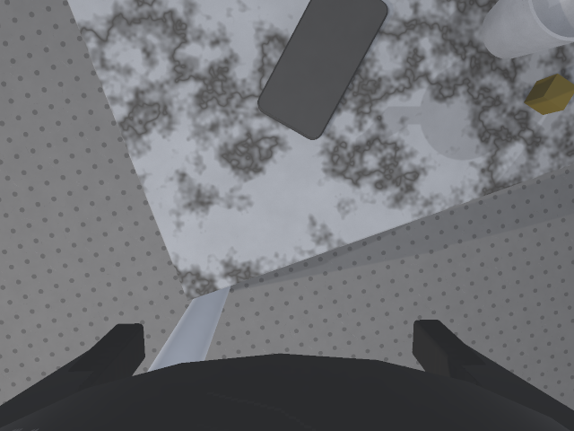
Q: How far is point (397, 306) from me, looking through this camera? A rough figure will do. Spell it out.
A: One hundred twenty-three centimetres.
Q: At what distance from the camera does the phone at (320, 63) appear? A rough figure will do. Spell it out.
A: Thirty-three centimetres.
Q: How far into the scene is the block at (550, 94), counting from the camera? A rough figure will do. Spell it out.
A: Thirty-three centimetres.
Q: point (474, 248) or the cup at (525, 30) nearer to camera
A: The cup at (525, 30).
Q: Pick the farther one: point (110, 129) or point (334, 99).
A: Point (110, 129).
Q: Which of these two is further from the camera: point (239, 214), point (387, 346)?
A: Point (387, 346).
Q: What is the distance between the camera and point (42, 262)? A rough figure will do. Spell it out.
A: One hundred fourteen centimetres.
